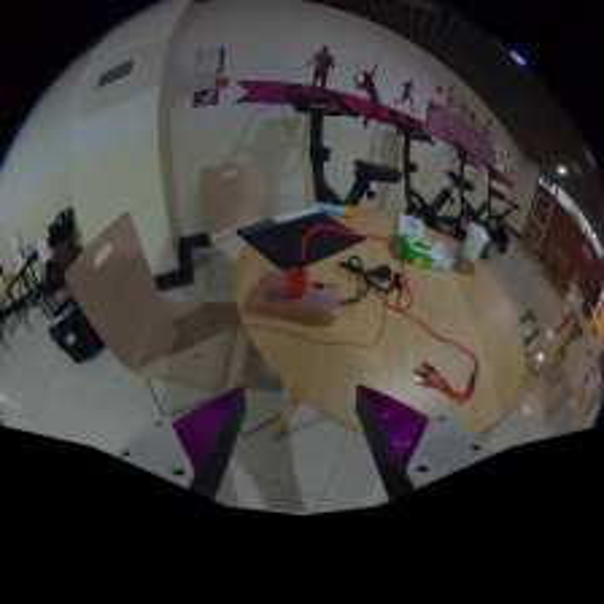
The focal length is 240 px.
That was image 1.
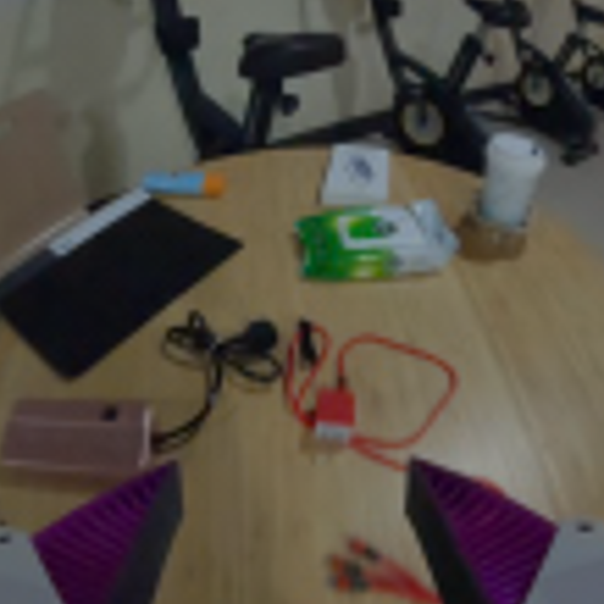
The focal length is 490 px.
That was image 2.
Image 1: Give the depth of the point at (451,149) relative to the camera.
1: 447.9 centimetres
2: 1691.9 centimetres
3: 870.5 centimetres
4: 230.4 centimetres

4

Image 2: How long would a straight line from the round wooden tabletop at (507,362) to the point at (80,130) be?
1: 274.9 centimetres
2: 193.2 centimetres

2

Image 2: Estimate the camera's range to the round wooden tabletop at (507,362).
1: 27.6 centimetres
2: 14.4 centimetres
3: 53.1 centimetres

3

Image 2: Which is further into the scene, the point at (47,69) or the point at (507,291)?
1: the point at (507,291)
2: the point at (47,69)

2

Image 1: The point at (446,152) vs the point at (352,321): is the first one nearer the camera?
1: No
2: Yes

1

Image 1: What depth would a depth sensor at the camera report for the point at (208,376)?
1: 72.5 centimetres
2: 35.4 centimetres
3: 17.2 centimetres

1

